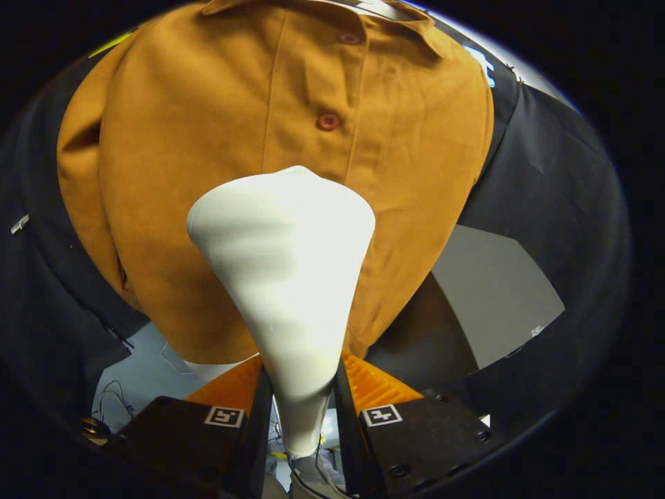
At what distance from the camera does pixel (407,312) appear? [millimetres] about 342 mm
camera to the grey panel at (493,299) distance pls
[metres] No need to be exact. about 0.30 m
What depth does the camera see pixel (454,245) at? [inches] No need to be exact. about 15 in
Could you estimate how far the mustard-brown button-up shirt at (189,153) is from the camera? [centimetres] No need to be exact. about 12 cm
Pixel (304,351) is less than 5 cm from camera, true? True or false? false
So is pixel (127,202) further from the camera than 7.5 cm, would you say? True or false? true
